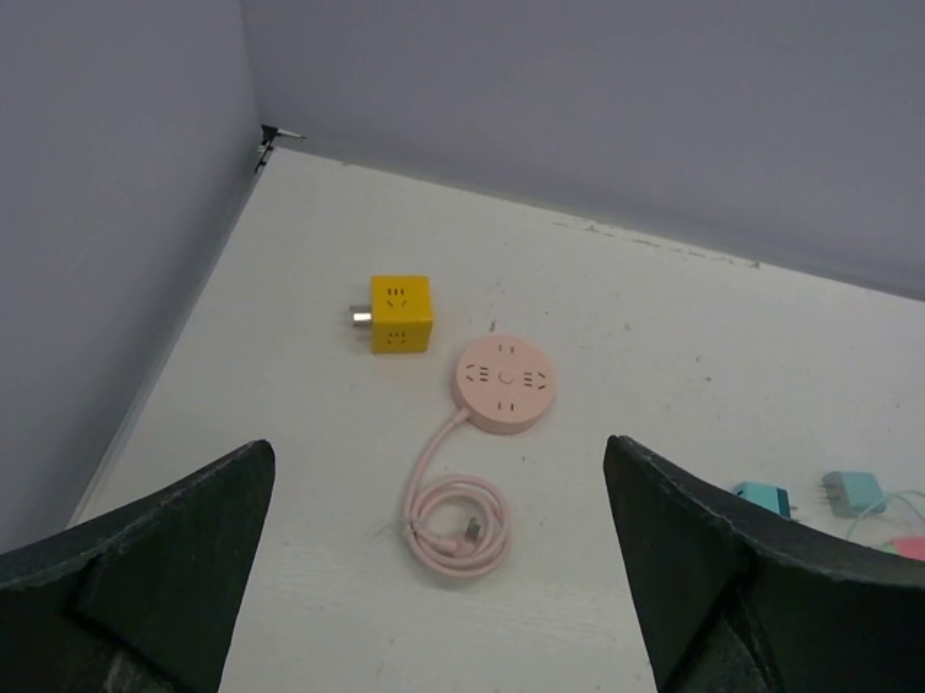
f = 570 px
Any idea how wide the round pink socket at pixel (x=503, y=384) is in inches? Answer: About 4.0 inches.
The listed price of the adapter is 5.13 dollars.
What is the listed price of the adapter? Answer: The listed price of the adapter is 5.13 dollars.
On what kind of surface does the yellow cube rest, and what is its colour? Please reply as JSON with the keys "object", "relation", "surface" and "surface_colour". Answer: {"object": "yellow cube", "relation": "on", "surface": "flat surface", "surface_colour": "white"}
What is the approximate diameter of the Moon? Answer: The Moon is approximately 3,474 kilometres in diameter.
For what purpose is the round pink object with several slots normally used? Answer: It is normally used to supply mains electricity to several appliances at once.
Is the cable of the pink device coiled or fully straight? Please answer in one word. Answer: Coiled
